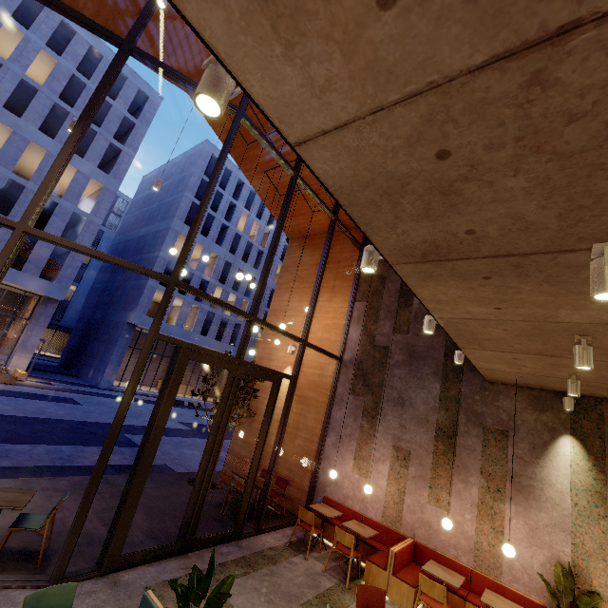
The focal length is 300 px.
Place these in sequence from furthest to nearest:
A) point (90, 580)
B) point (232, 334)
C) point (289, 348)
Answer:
point (232, 334)
point (289, 348)
point (90, 580)

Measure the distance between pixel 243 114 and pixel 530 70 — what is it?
6.67m

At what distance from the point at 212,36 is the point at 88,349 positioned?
37001 mm

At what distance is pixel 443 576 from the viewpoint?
561cm

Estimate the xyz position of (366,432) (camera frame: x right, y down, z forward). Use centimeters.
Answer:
(173, 358, 845)

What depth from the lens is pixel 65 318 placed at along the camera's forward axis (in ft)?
144

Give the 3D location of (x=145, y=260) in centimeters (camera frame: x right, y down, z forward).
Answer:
(-1592, -435, 3059)

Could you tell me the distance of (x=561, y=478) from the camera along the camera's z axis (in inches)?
232

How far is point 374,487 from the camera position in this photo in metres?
7.80

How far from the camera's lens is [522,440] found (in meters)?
6.45

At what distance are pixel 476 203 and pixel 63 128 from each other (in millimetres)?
31760

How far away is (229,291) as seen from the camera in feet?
116

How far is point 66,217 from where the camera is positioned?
23.6 meters

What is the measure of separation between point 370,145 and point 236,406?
9.15m

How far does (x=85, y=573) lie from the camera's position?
4469 mm

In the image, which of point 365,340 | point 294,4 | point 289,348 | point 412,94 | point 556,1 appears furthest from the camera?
point 289,348

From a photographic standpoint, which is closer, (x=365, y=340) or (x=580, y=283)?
(x=580, y=283)

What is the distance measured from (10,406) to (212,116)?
1858 cm

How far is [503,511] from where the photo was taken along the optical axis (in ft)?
20.4

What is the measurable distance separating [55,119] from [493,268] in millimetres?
34723

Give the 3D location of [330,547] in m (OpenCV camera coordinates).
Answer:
(0.63, 5.86, 7.31)

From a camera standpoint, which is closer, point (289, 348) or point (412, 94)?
point (412, 94)

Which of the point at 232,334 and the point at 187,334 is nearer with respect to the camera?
the point at 187,334
